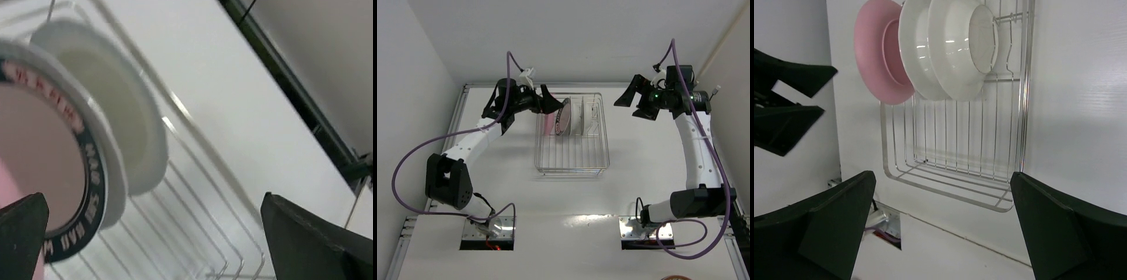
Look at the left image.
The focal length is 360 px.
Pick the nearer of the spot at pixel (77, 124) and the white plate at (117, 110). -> the spot at pixel (77, 124)
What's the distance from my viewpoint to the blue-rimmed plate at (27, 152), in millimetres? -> roughly 287 mm
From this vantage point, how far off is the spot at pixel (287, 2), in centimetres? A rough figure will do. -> roughly 88 cm
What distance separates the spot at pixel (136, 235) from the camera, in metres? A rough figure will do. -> roughly 0.43 m
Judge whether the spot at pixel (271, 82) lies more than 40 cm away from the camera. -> yes
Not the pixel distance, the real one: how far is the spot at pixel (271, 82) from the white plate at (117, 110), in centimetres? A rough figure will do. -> roughly 50 cm
